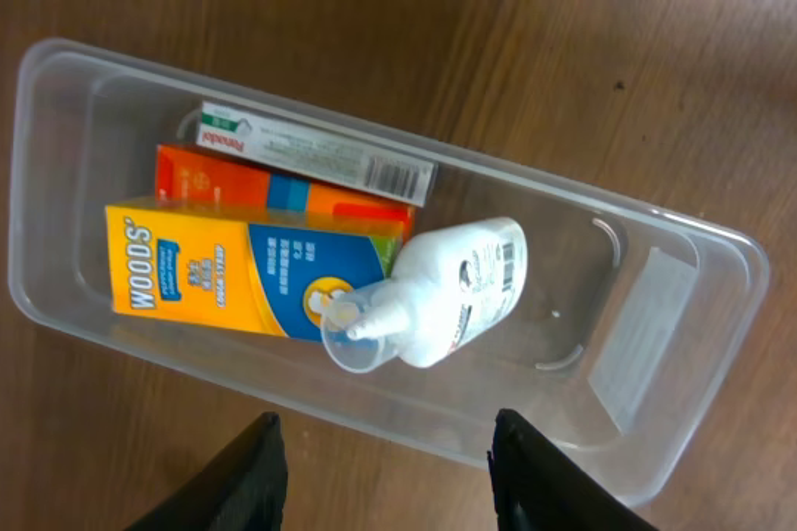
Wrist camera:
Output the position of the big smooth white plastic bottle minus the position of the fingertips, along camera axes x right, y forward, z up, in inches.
(0.3, 4.1, 0.5)
